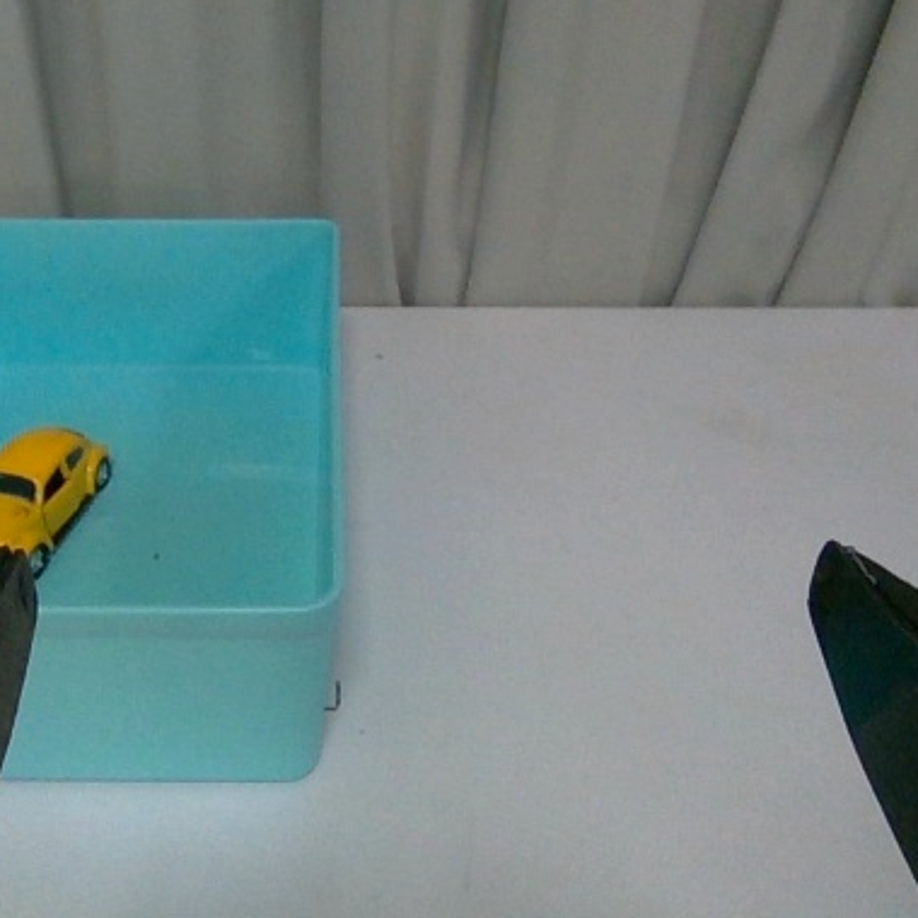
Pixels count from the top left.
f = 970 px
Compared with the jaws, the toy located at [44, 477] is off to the left.
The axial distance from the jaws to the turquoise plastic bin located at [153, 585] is 25.6 cm.
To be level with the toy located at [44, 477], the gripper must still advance 28.3 cm.
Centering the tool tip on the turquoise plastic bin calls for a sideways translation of 8.6 cm to the left.
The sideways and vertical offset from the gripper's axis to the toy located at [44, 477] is 13.7 cm to the left and 20.6 cm down.
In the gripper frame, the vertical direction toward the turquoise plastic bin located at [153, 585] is down.
